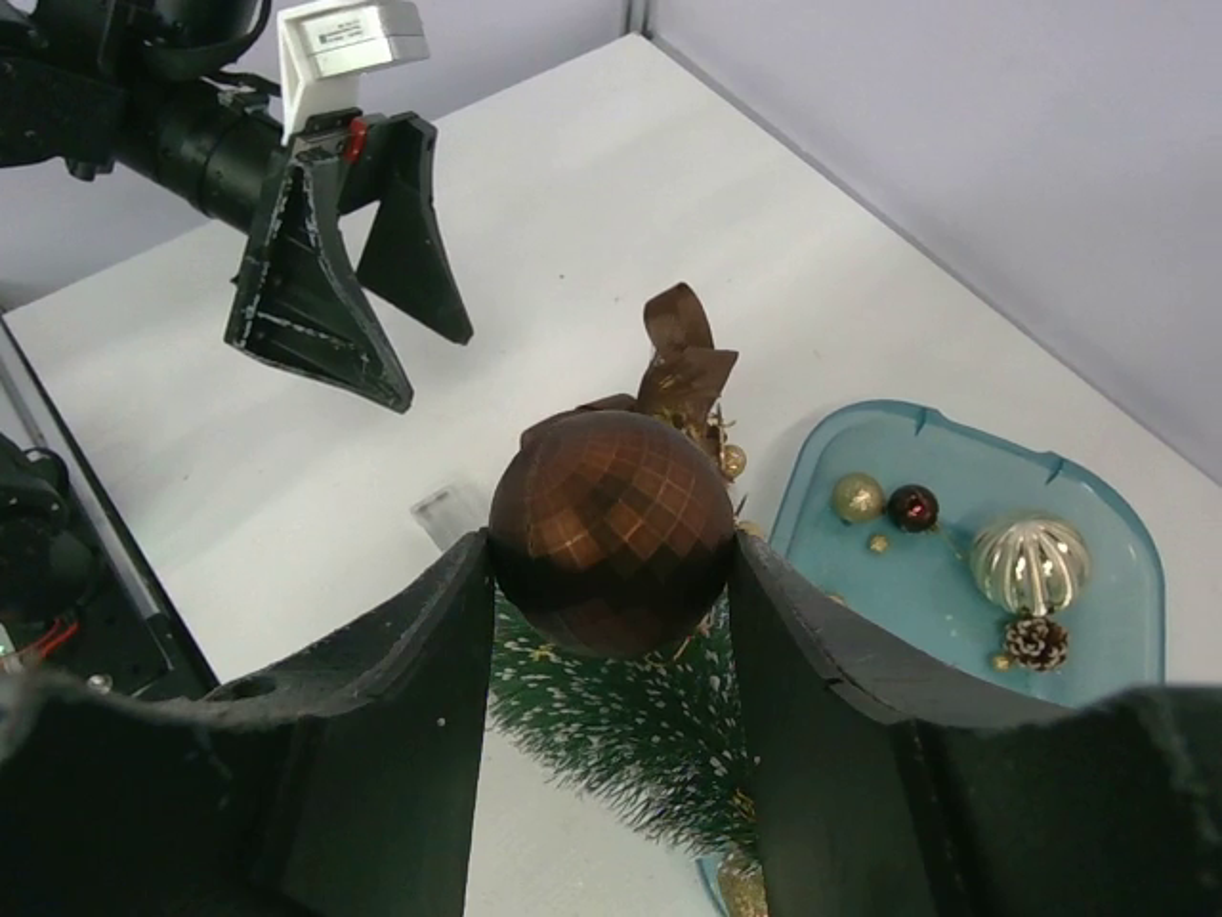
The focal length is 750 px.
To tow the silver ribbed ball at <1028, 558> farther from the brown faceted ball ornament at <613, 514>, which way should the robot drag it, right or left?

Right

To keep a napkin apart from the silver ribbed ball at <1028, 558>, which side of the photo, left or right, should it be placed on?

Left

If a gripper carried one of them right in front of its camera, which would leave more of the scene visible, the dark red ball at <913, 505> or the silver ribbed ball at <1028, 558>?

The dark red ball

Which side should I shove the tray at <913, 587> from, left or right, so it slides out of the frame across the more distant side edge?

Right

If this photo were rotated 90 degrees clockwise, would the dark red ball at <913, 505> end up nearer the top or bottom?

Bottom

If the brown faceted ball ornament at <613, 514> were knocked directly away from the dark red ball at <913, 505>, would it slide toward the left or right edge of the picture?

Left

